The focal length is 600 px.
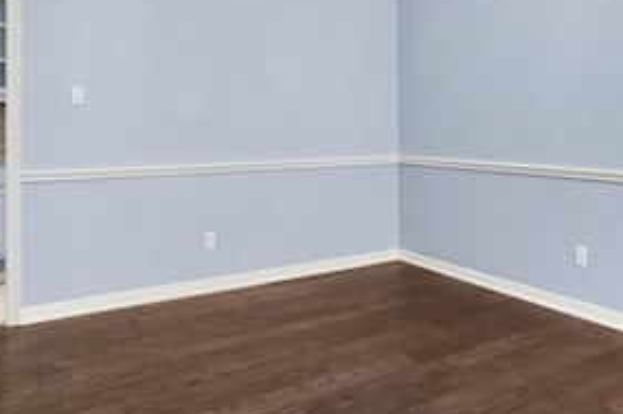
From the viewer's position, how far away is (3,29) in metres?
4.97

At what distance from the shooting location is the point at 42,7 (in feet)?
11.3

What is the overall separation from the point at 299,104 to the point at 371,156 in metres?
0.75

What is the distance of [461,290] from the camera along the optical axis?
3.94m

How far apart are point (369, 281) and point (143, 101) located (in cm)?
191

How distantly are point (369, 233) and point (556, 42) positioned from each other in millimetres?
2092

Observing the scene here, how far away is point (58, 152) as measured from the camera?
142 inches

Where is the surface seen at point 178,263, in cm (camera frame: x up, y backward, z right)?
(-34, -403, -81)

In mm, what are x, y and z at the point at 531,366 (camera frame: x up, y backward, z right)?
(-730, -2741, 1033)

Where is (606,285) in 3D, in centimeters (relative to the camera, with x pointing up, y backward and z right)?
(-43, -315, 163)

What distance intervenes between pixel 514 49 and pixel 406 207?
1613 mm

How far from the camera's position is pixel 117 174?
3.77 meters

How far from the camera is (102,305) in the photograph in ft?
12.6

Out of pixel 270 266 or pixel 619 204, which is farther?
pixel 270 266

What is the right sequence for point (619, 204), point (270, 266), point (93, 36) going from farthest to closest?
1. point (270, 266)
2. point (93, 36)
3. point (619, 204)

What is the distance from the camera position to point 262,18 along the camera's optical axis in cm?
407

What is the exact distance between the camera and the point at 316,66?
4.32 meters

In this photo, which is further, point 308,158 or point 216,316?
point 308,158

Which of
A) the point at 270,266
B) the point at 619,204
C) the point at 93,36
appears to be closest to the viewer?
the point at 619,204

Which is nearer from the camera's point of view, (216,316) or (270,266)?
(216,316)

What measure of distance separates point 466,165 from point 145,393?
8.04 ft

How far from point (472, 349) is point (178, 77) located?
7.94 ft

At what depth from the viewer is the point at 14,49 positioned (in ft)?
11.2
